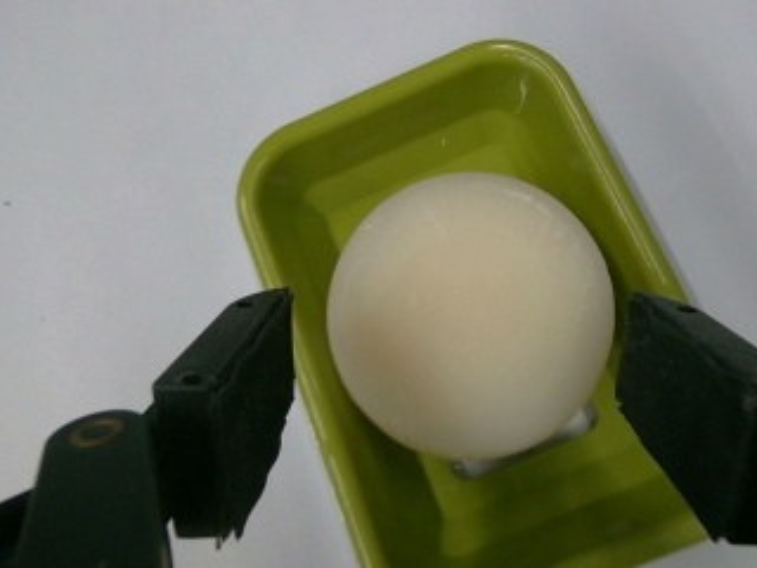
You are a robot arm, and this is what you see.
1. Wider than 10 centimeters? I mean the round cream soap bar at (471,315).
no
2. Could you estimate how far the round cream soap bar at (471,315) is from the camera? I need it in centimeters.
The depth is 11.0 centimeters.
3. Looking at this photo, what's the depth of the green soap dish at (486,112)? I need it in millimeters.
The green soap dish at (486,112) sits about 147 millimeters away.
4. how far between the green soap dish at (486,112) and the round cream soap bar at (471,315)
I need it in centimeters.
Close to 6.8 centimeters.
